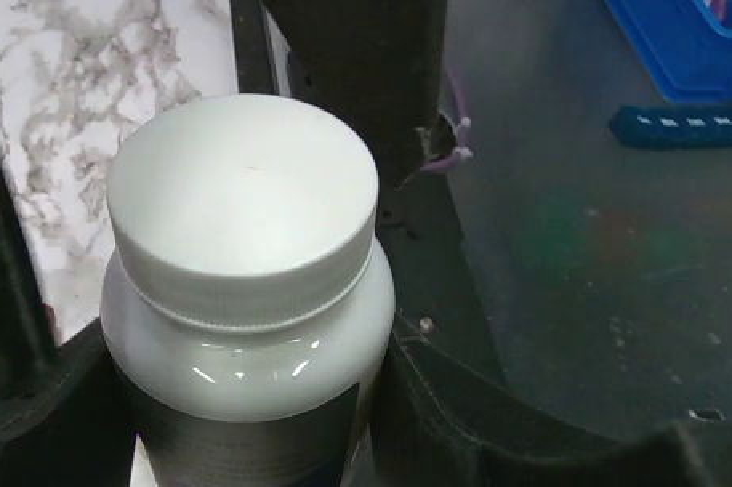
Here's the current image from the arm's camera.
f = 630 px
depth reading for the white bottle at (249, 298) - 7.9cm
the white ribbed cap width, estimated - 3.5cm
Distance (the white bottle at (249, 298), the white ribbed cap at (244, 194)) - 1.4cm
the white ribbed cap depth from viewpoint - 8.4cm
